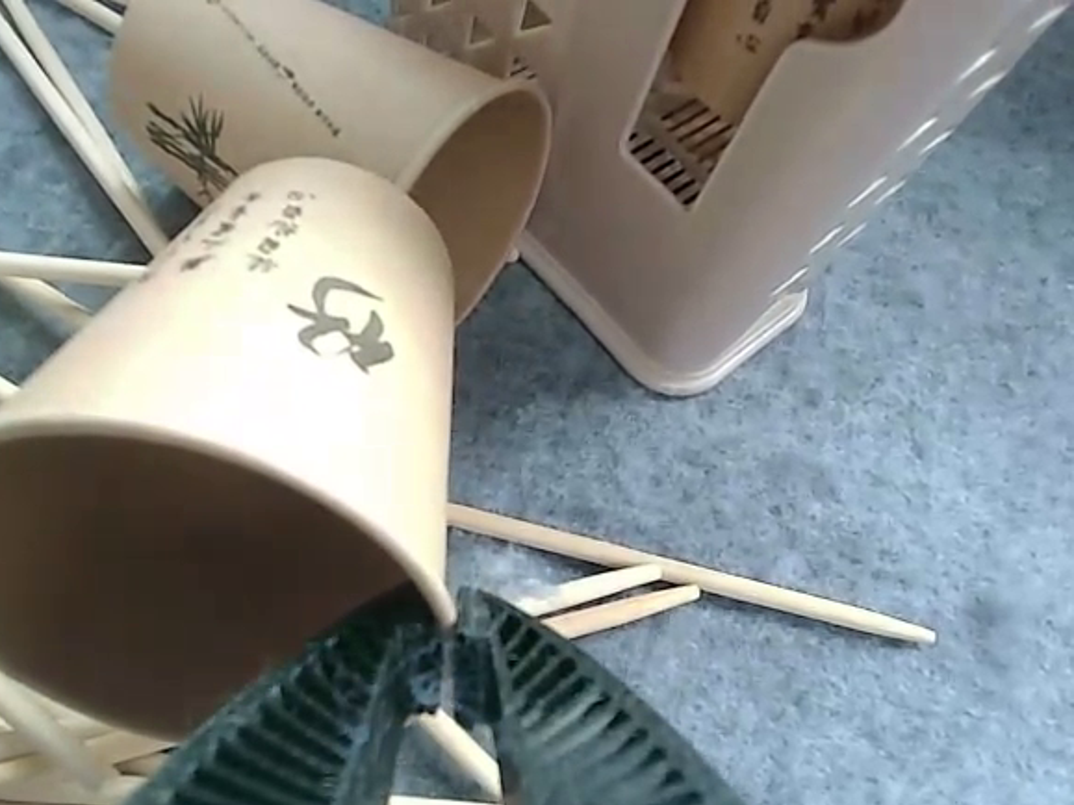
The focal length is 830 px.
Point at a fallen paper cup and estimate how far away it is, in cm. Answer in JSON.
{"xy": [334, 112], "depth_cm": 17.0}
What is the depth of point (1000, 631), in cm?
22.5
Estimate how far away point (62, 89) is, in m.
0.233
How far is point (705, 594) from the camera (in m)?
0.213
